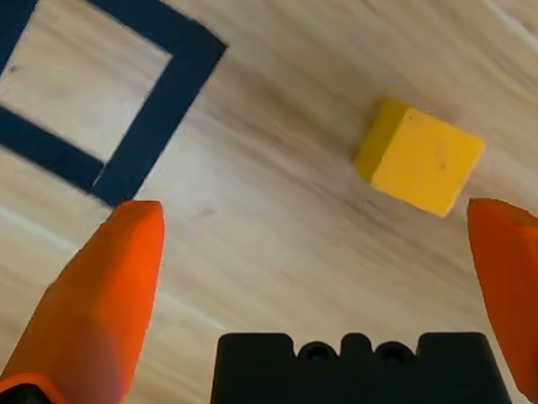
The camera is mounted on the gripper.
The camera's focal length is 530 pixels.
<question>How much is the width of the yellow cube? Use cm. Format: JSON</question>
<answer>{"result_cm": 5.3}</answer>
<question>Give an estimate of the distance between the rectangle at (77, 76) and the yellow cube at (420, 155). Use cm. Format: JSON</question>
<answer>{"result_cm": 16.4}</answer>
